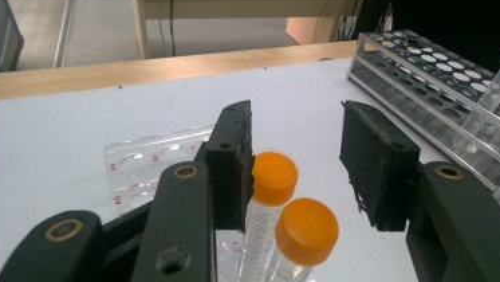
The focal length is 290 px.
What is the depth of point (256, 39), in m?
2.22
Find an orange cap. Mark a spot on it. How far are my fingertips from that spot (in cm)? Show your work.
Where the fingertips would meet: at (293, 125), depth: about 11.2 cm
Orange cap: at (306, 226), depth: about 9.9 cm
Ahead = object depth - fingertip depth = 9.9 - 11.2 = -1.3 cm
Right of the fingertips: about 0.3 cm
Down from the fingertips: about 3.4 cm
Total distance = sqrt(ahead^2 + right^2 + down^2) = sqrt((-1.3)^2 + 0.3^2 + 3.4^2) = 3.7 cm
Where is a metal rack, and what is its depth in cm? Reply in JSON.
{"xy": [393, 61], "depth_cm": 39.3}
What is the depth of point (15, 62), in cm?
142.1
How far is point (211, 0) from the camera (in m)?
1.47
